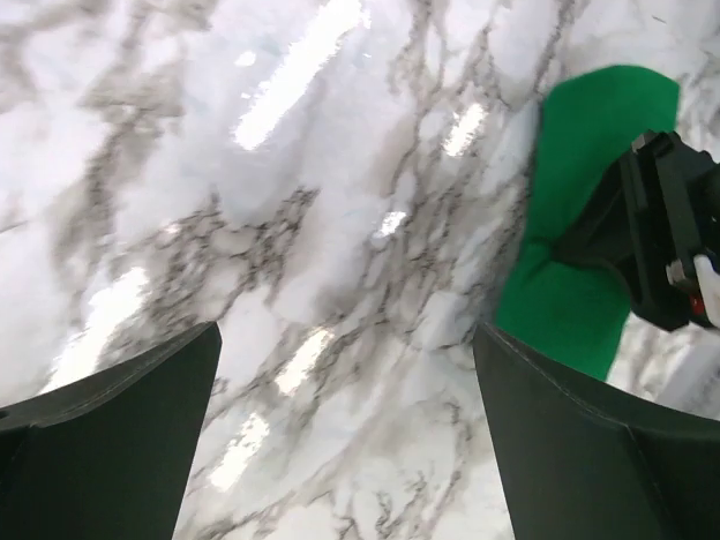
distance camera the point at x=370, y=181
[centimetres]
27.4
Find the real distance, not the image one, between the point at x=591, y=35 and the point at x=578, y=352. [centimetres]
22.1
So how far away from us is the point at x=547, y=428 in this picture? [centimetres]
9.1
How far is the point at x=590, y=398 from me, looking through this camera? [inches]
3.2
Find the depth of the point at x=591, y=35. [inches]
12.3
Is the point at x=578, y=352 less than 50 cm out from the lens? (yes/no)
Yes.
